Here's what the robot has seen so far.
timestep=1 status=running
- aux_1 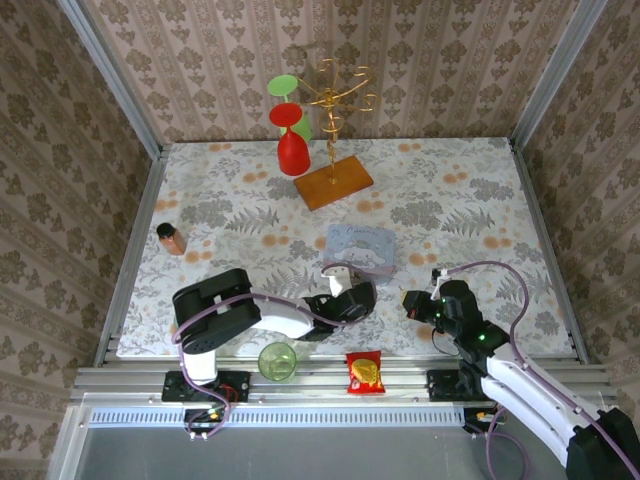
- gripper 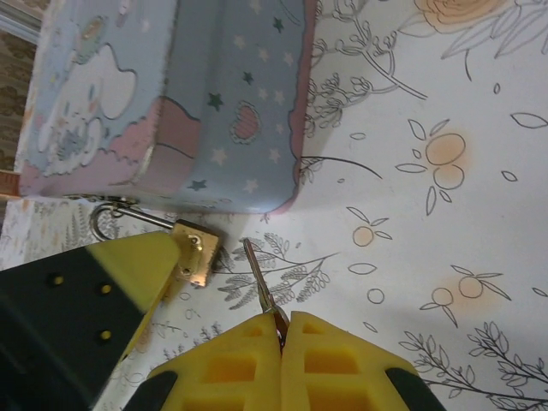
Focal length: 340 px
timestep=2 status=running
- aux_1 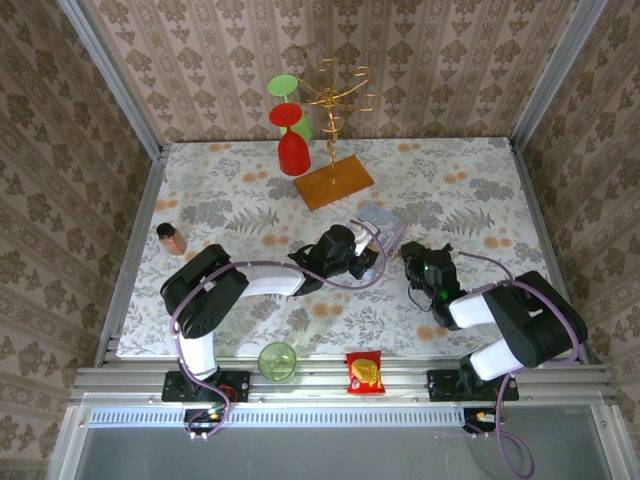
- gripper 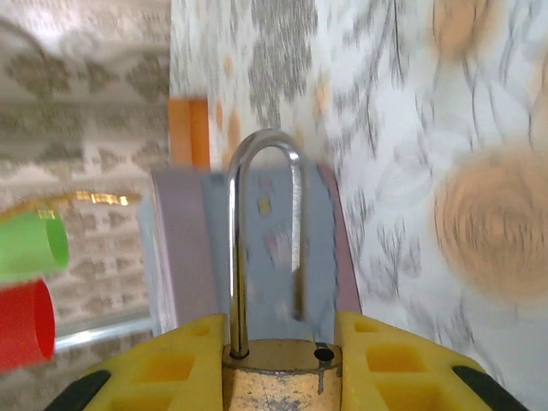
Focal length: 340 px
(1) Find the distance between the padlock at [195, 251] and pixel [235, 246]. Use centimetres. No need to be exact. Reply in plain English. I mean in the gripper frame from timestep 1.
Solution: It comes to 2 cm.
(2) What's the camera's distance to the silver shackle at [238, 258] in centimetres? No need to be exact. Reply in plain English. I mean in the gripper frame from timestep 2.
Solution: Depth: 8 cm.
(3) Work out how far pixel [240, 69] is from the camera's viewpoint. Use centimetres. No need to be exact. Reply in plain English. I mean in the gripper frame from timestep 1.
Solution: Maybe 12 cm.
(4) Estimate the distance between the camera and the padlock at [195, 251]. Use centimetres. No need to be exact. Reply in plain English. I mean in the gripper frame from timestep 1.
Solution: Approximately 18 cm.
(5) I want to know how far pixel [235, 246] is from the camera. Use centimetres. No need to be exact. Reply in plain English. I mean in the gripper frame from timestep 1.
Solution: The camera is 18 cm from pixel [235, 246].
